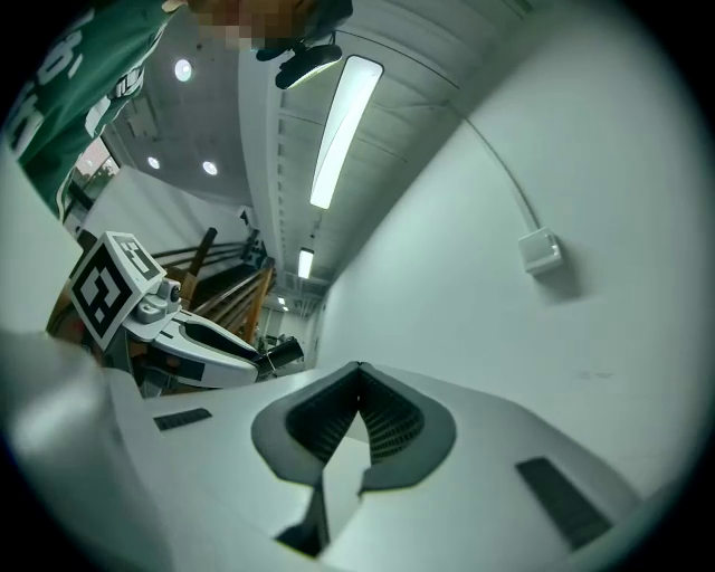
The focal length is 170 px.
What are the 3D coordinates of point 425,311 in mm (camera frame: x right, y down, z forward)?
(257, 114, 634)

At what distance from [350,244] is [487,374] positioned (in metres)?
2.40

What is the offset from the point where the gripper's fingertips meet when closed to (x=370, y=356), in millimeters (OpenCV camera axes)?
(71, 405, 871)

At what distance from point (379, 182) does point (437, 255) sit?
1193mm

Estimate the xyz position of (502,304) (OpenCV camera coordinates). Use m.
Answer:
(0.359, 0.056, 0.348)

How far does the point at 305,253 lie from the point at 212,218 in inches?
90.23

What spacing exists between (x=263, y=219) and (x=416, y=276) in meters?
2.04

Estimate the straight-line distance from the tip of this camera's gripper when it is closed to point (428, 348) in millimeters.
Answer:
552

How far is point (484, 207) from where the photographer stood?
1.472 ft

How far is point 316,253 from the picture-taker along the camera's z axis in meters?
2.97

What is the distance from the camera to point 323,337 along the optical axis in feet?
9.19

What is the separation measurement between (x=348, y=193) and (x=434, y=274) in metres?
1.43

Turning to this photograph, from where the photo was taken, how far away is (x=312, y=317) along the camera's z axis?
12.557 ft

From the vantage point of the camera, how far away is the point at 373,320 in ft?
3.56

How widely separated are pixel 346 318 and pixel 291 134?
1784 millimetres

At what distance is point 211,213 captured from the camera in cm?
247.0

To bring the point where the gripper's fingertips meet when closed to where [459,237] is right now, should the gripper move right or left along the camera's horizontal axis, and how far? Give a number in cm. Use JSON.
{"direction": "right", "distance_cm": 36.3}

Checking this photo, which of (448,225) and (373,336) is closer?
(448,225)

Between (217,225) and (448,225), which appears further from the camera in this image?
(217,225)

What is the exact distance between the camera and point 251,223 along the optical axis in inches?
156.24

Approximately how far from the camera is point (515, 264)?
0.33 meters

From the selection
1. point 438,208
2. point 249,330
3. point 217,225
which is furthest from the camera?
point 217,225

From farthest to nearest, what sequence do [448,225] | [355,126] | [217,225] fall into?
[217,225]
[355,126]
[448,225]

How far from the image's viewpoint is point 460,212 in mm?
552

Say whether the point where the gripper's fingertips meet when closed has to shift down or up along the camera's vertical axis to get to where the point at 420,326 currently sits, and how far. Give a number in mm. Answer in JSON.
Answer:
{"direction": "down", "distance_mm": 124}

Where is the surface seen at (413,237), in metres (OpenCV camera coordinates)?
(0.287, -0.239, 0.855)

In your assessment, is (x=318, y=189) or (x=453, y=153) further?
(x=318, y=189)
